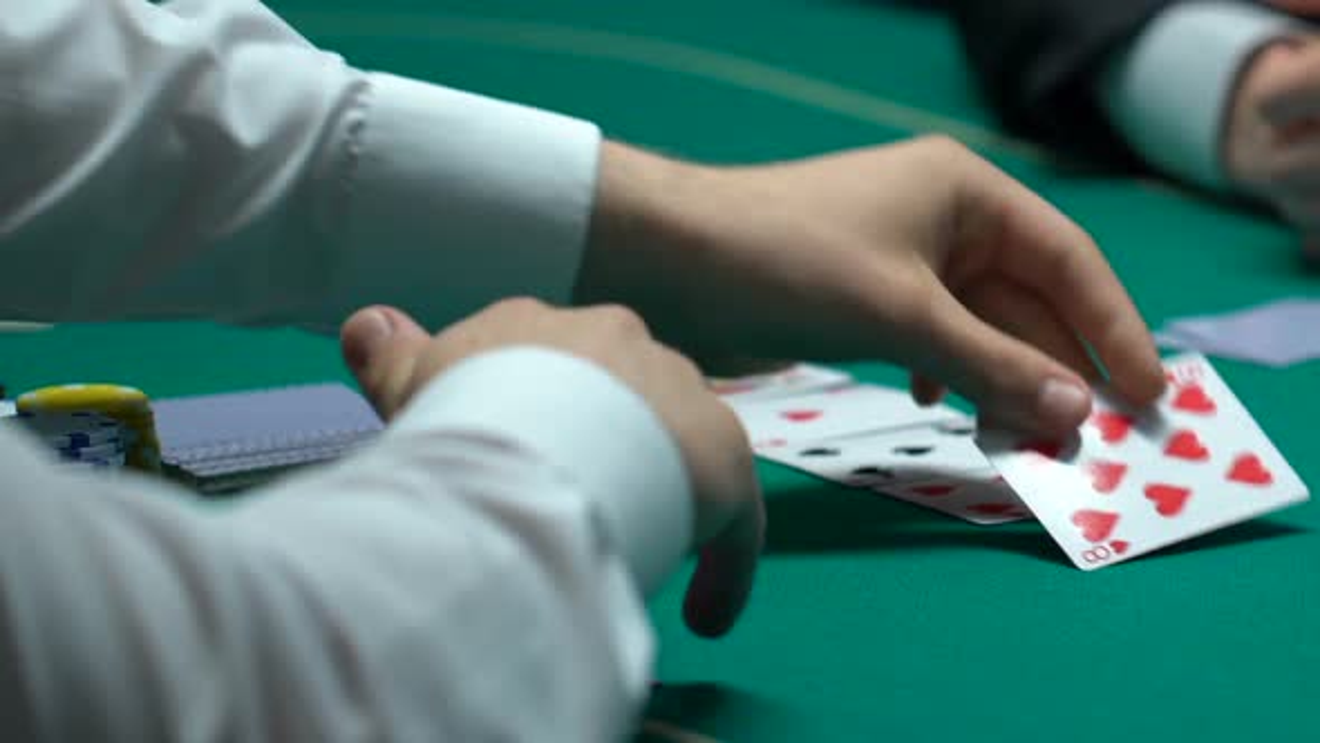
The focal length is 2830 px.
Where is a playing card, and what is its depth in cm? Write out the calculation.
Pixel: (913, 468)
Endpoints: (764, 450), (1025, 506)
Size in the image = √((1025 - 764)² + (506 - 450)²) = 267 px
Physical size ≈ 7.1 cm
Distance = focal length · physical size / size in the image = 2830 · 7.1 / 267 = 75.3 cm
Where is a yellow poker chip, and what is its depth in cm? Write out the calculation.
Pixel: (106, 406)
Endpoints: (25, 392), (159, 444)
Size in the image = √((159 - 25)² + (444 - 392)²) = 144 px
Physical size ≈ 3.6 cm
Distance = focal length · physical size / size in the image = 2830 · 3.6 / 144 = 70.8 cm
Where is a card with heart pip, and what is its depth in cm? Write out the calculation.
Pixel: (833, 415)
Endpoints: (739, 419), (956, 410)
Size in the image = √((956 - 739)² + (419 - 410)²) = 217 px
Physical size ≈ 6.1 cm
Distance = focal length · physical size / size in the image = 2830 · 6.1 / 217 = 79.6 cm
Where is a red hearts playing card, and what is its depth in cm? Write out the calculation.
Pixel: (1151, 471)
Endpoints: (1016, 493), (1276, 450)
Size in the image = √((1276 - 1016)² + (493 - 450)²) = 264 px
Physical size ≈ 6.5 cm
Distance = focal length · physical size / size in the image = 2830 · 6.5 / 264 = 69.7 cm
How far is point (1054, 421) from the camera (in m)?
0.69
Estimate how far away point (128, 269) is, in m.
0.69
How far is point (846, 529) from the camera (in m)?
0.71
